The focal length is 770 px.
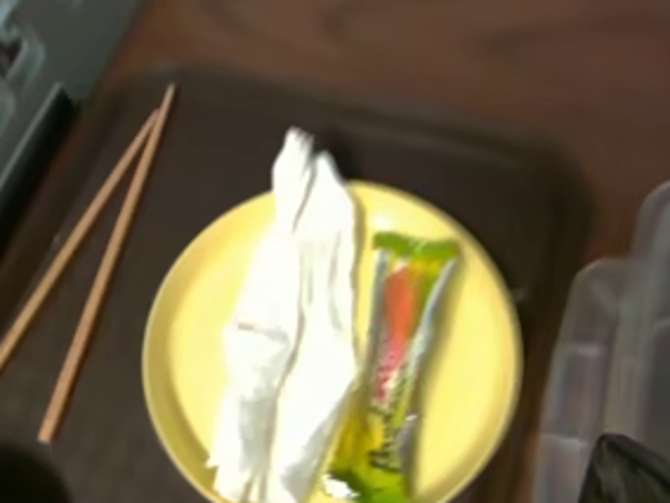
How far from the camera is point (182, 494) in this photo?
0.383 metres

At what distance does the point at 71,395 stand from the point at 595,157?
313 millimetres

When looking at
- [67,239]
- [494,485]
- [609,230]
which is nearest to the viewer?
[494,485]

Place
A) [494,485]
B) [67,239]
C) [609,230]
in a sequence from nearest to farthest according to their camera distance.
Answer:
[494,485], [609,230], [67,239]

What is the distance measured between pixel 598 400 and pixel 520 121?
0.160 meters

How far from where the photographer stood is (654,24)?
0.475 m

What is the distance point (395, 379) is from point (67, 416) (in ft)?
0.580

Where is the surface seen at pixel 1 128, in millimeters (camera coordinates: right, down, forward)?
(-200, -74, 431)

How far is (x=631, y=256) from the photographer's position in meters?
0.413

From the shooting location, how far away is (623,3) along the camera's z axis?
1.588 feet

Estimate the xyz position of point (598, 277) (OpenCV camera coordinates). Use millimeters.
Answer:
(126, 12, 406)

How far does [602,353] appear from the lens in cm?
39.1

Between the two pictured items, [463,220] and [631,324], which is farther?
[463,220]

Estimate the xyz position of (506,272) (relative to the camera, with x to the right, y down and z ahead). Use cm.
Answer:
(8.5, 1.0, 41.5)

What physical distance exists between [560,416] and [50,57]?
352 millimetres

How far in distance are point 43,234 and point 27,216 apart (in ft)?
0.059

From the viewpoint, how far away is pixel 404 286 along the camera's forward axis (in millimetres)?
406

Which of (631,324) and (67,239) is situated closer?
(631,324)

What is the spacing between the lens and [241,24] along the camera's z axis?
514 mm

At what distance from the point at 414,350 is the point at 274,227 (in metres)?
0.103

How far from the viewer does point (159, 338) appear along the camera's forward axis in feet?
1.325

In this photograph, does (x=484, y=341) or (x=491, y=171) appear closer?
(x=484, y=341)

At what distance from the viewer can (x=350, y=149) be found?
458 mm
